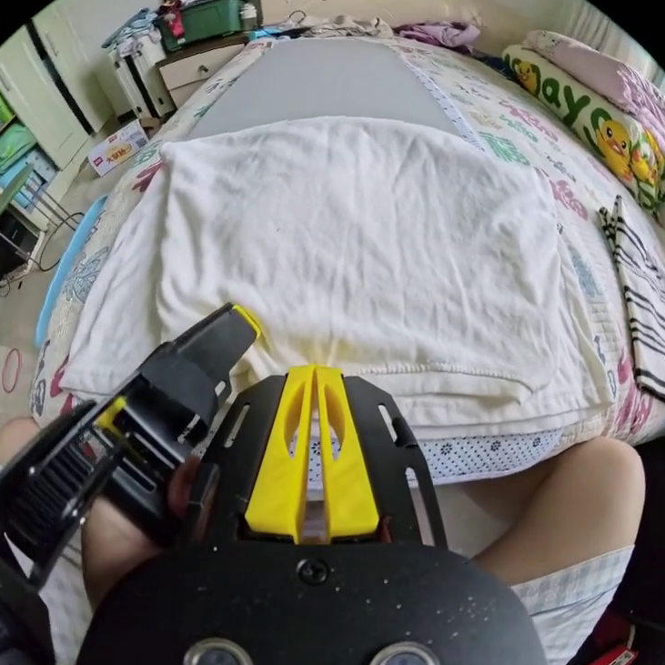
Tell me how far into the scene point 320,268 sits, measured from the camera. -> 23.0 centimeters.
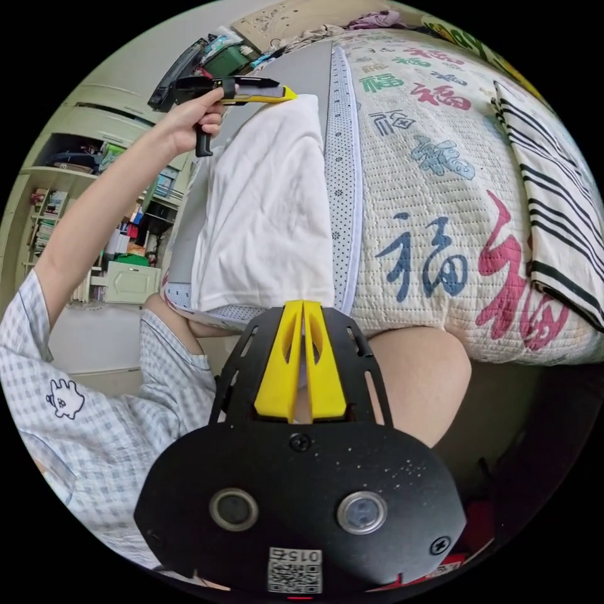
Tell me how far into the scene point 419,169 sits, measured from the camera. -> 16.3 centimeters.
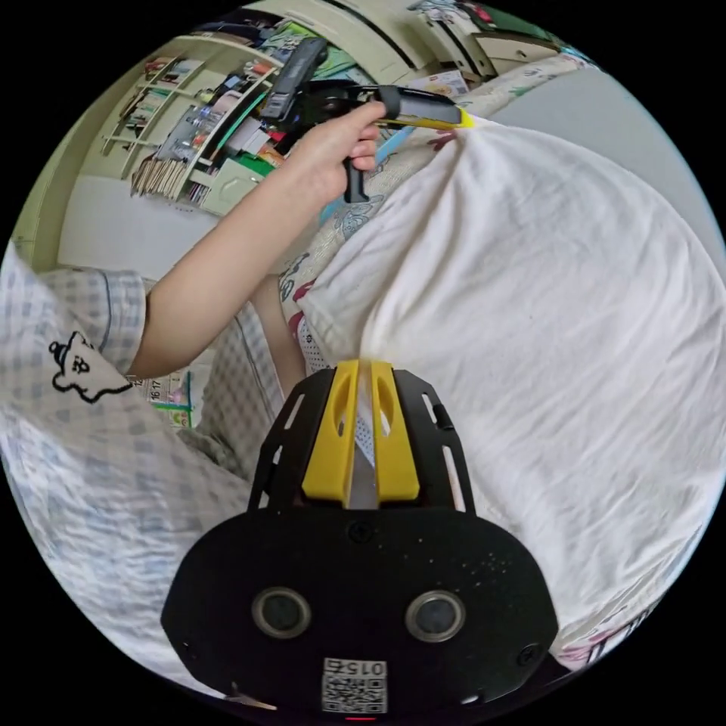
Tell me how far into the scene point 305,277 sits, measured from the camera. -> 32.8 centimeters.
